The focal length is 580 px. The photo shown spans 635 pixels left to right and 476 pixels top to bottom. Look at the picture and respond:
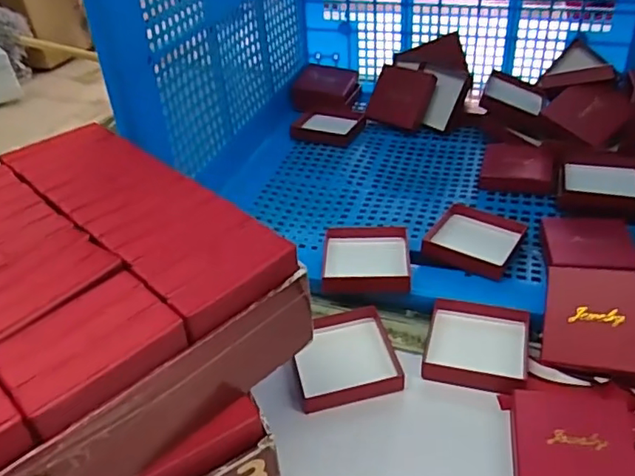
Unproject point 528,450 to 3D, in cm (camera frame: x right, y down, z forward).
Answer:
(16.2, 16.3, 43.7)

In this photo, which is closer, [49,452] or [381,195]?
[49,452]

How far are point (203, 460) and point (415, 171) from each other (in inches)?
20.64

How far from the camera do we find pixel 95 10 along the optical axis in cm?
52.4

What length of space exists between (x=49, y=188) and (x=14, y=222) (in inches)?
1.66

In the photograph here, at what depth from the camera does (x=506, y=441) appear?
467 millimetres

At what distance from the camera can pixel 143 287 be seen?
36.3 cm

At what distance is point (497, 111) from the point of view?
2.647ft

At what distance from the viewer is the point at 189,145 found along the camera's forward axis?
2.223ft

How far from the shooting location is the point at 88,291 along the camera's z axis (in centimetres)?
36.4

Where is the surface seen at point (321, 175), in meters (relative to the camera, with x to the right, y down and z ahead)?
(0.006, -0.086, 0.795)

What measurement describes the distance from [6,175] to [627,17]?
2.676 ft

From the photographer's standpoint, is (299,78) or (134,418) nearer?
(134,418)

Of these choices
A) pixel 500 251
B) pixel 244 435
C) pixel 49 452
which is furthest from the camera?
pixel 500 251

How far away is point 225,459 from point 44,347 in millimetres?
138

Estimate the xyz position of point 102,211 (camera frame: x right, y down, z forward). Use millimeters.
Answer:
(-158, -20, 435)

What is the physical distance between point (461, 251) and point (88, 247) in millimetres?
374

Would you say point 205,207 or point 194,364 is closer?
point 194,364

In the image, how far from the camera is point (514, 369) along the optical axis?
51.3cm

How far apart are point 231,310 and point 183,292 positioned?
31mm

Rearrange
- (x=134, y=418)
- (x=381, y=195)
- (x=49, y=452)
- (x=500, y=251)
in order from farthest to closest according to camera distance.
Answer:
1. (x=381, y=195)
2. (x=500, y=251)
3. (x=134, y=418)
4. (x=49, y=452)

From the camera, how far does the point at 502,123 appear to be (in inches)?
31.14

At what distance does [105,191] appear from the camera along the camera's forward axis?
1.500ft
